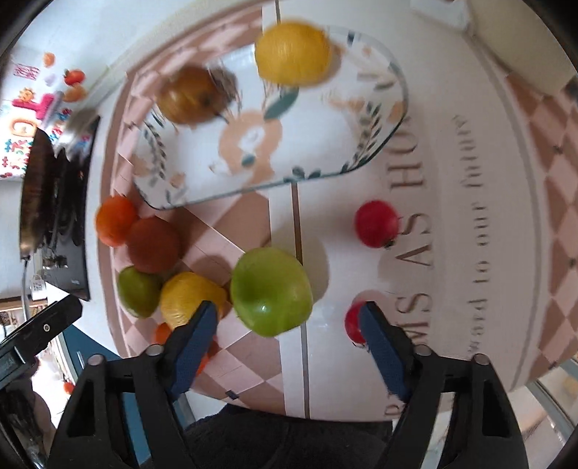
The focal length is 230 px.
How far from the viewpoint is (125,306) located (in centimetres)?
18.7

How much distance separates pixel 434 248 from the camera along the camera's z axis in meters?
0.144

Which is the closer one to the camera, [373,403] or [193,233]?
[373,403]

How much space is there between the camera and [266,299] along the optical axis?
0.132 m

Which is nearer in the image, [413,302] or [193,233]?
[413,302]

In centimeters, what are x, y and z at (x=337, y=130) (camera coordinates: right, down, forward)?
(3.7, -8.1, 16.0)

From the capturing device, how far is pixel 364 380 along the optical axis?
0.510 ft

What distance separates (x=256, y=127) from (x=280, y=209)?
7.7 cm

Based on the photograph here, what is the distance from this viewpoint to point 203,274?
0.206 metres

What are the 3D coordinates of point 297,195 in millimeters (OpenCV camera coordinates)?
(7, -31, 178)

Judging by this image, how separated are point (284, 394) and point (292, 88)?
0.284 metres

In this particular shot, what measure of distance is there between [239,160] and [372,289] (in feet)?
0.497

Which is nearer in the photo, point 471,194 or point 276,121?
point 471,194

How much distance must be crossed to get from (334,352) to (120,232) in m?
0.260

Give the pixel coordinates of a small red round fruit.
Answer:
[353,322]

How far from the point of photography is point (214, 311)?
4.06 inches

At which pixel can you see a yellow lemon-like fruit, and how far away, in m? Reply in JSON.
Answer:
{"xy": [292, 53], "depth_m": 0.121}

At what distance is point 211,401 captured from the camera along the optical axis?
3.828 ft

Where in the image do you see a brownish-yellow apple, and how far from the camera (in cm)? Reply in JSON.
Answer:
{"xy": [190, 95], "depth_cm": 15.4}

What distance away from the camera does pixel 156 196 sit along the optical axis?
0.200 meters
